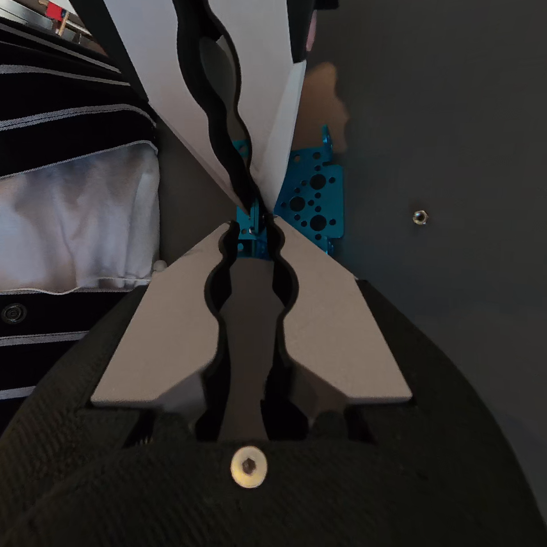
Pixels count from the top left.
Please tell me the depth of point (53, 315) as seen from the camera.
8.5in.
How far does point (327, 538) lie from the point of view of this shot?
1.8in.
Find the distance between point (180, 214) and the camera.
10.2in.
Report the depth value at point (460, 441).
2.4in.
